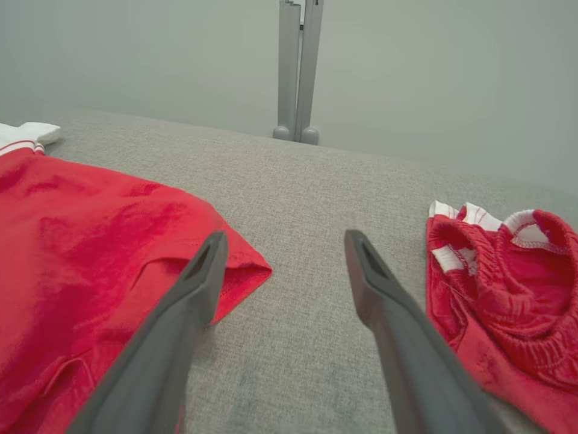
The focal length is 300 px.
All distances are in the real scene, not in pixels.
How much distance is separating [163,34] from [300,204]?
1.683ft

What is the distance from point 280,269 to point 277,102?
18.75 inches

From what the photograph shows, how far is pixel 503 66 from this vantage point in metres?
0.46

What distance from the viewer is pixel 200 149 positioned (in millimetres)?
310

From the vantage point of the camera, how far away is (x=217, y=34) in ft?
1.73

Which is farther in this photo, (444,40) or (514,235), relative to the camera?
(444,40)

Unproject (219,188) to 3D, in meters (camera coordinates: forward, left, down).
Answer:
(0.256, 0.061, -0.025)

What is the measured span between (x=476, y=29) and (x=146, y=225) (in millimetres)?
525

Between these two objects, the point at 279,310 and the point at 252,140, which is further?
the point at 252,140

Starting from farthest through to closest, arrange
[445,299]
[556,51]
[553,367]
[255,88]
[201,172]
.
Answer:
1. [255,88]
2. [556,51]
3. [201,172]
4. [445,299]
5. [553,367]

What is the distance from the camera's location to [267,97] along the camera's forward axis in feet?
1.94

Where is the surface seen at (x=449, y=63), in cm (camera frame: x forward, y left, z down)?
(47.7, -25.8, -24.7)

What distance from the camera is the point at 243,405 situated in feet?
0.47

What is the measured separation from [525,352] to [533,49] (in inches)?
19.04

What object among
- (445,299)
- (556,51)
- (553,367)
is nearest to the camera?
(553,367)

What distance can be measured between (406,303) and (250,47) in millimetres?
574

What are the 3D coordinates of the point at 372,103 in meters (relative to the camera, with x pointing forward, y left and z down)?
(0.556, -0.157, -0.211)

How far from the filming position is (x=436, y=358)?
0.06 m

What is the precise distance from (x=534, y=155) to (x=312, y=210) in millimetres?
535

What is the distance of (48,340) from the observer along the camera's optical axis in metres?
0.14

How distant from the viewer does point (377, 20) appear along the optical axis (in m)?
0.47

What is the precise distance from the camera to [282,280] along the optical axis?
7.64 inches

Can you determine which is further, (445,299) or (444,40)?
(444,40)
